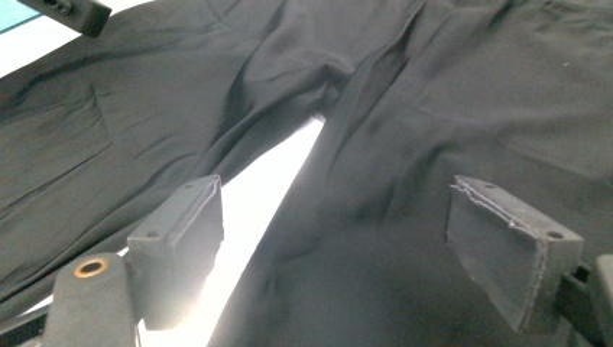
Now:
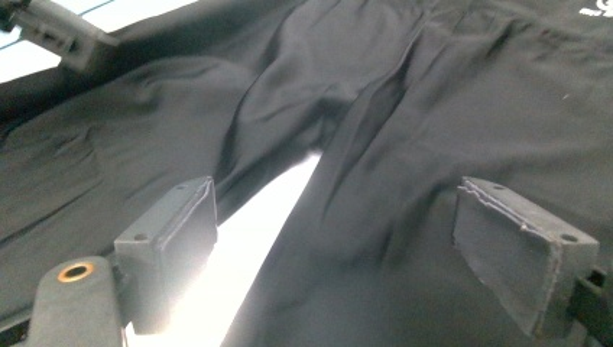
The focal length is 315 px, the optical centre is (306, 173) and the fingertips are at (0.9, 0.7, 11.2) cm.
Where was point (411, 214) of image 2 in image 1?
[412, 173]
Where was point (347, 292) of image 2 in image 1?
[351, 244]
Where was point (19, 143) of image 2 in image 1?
[30, 112]
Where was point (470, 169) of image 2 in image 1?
[469, 133]
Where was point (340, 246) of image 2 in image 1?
[344, 202]
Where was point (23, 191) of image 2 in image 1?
[38, 154]
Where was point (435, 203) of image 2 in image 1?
[436, 162]
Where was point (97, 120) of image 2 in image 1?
[102, 87]
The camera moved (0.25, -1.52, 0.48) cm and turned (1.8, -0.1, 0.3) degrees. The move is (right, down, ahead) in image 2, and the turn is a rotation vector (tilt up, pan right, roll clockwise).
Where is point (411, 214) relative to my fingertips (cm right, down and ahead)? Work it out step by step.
Same point in image 1: (412, 173)
Lens distortion: small
Without the rotation = (412, 173) rotated by (-1.8, 0.1, -0.3) degrees = (413, 182)
Disparity in y = 182 − 214 = -32 px
Pixels from centre = 182 − 173 = 9 px
Depth = (focal length × move down − pixels from centre × move ahead) ÷ disparity = (315 × (-1.52) − 9 × 0.48) ÷ (-32) = (-478.8 − 4.32) ÷ (-32) = -483.12 ÷ (-32) = 15.1 cm
Right of the camera = (x − centre x) × depth ÷ focal length = (411 − 306) × 15.1 ÷ 315 = 5.0 cm
Down from the camera = (y − centre y) × depth ÷ focal length = (214 − 173) × 15.1 ÷ 315 = 2.0 cm
From the fingertips = (right, down, depth) − fingertips = (5.0, 2.0, 15.1) − (0.9, 0.7, 11.2) = (4.1, 1.3, 3.9) cm
Between the fingers? no
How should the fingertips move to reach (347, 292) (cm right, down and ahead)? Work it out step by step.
Same point in image 1: (351, 244)
Lens distortion: small
Without the rotation = (351, 244) rotated by (-1.8, 0.1, -0.3) degrees = (352, 254)
Disparity in y = 254 − 292 = -38 px
Pixels from centre = 254 − 173 = 81 px
Depth = (focal length × move down − pixels from centre × move ahead) ÷ disparity = (315 × (-1.52) − 81 × 0.48) ÷ (-38) = (-478.8 − 38.88) ÷ (-38) = -517.68 ÷ (-38) = 13.6 cm
Right of the camera = (x − centre x) × depth ÷ focal length = (347 − 306) × 13.6 ÷ 315 = 1.8 cm
Down from the camera = (y − centre y) × depth ÷ focal length = (292 − 173) × 13.6 ÷ 315 = 5.1 cm
From the fingertips = (right, down, depth) − fingertips = (1.8, 5.1, 13.6) − (0.9, 0.7, 11.2) = (0.9, 4.4, 2.4) cm
Between the fingers? no
